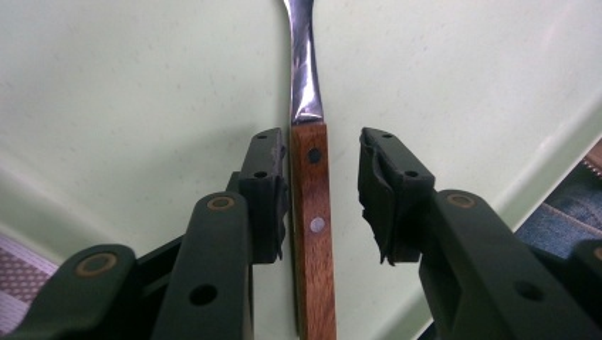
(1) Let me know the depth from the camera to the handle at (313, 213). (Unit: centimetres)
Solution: 10.3 centimetres
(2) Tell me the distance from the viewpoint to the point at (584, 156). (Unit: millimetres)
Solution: 170 millimetres
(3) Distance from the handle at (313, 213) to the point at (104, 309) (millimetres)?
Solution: 67 millimetres
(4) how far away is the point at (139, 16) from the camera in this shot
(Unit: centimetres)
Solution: 9.0 centimetres
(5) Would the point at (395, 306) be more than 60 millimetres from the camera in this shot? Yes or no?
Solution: Yes
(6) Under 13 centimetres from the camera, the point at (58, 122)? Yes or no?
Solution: Yes
